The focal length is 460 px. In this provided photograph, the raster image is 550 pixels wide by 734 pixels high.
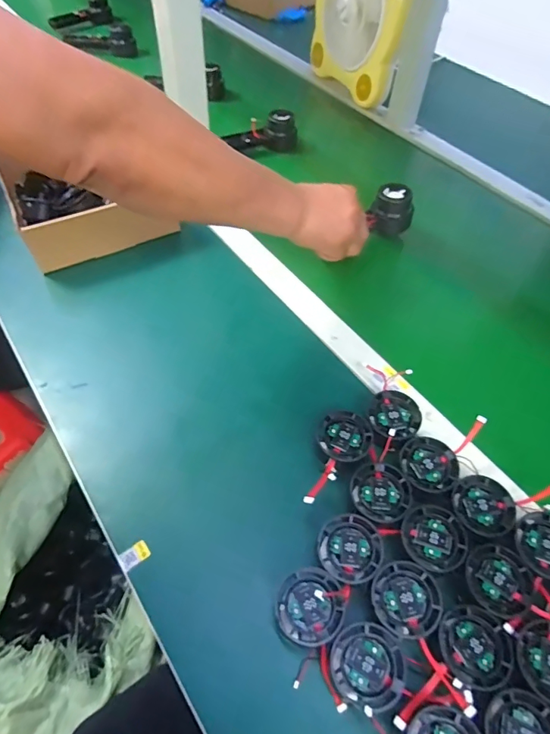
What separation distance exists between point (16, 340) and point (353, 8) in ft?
2.59

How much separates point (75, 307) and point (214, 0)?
3.611 ft

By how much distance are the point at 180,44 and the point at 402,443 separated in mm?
504

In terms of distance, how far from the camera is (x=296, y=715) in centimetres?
34.9

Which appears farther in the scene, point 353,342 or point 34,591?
point 34,591

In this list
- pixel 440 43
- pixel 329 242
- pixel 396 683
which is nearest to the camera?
pixel 396 683

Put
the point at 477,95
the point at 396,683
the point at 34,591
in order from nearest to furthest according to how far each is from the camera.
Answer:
the point at 396,683, the point at 34,591, the point at 477,95

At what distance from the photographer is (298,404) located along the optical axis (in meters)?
0.49

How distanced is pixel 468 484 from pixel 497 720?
0.17 m

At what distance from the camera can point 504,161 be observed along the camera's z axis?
99.6cm

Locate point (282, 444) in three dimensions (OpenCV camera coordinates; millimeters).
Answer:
(8, 80, 471)

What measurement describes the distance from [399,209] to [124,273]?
1.260 feet

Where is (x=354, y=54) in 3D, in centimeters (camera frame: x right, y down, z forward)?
(14.8, -58.0, 85.2)

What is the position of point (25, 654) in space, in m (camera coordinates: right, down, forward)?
(-0.407, 0.467, 0.747)

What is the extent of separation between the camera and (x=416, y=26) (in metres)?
0.75

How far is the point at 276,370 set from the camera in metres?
0.53

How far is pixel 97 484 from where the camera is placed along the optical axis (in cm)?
44.3

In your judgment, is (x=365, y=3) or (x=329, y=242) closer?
(x=329, y=242)

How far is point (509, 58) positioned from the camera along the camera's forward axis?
175.7cm

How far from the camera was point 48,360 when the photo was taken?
1.709 feet

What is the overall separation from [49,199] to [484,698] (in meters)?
0.69

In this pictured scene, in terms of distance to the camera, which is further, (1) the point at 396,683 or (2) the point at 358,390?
(2) the point at 358,390

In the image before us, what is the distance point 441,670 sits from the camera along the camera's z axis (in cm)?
33.0
